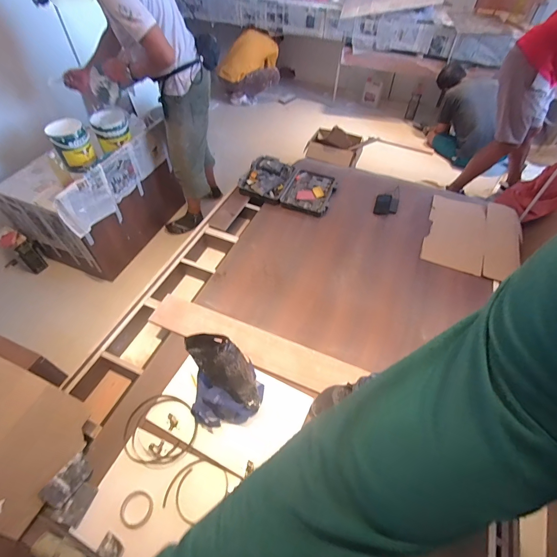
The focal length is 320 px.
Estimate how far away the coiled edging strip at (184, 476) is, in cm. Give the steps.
Edges: (177, 512), (225, 470)
Real span ≈ 19.3 cm
Span in pixels = √((225 - 177)² + (512 - 470)²) = 64 px
Distance = focal length · real span / span in pixels = 320 · 19.3 / 64 = 96.5 cm
